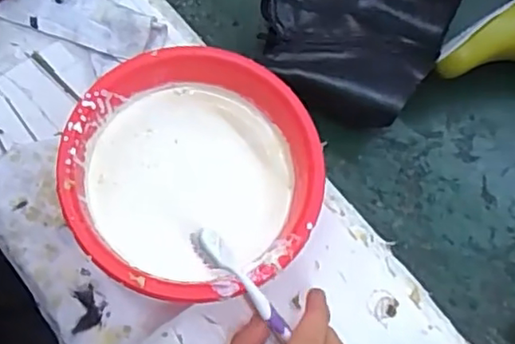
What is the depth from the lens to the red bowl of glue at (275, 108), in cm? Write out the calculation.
Opposite edges: (56, 174), (325, 174)
True size across the line of sight ≈ 21.2 cm
Size in the image = 325 − 56 = 269 px
Focal length ≈ 600 px
Depth = focal length × true size ÷ size in the image = 600 × 21.2 ÷ 269 = 47.3 cm
